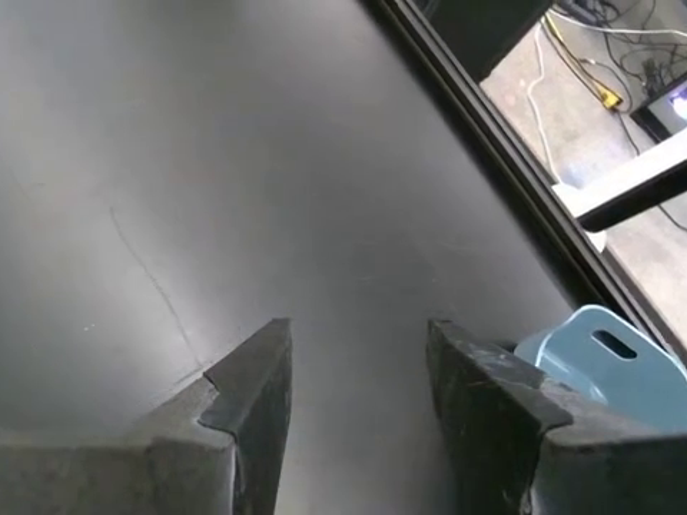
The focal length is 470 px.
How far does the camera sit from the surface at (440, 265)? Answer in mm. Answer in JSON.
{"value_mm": 342}
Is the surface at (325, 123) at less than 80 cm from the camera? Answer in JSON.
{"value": true}
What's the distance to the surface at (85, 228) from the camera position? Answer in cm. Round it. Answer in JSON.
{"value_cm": 24}
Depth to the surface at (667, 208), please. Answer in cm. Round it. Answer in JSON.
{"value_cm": 215}
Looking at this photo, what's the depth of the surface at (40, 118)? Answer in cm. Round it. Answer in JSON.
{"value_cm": 26}
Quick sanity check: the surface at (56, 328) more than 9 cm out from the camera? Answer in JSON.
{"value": true}
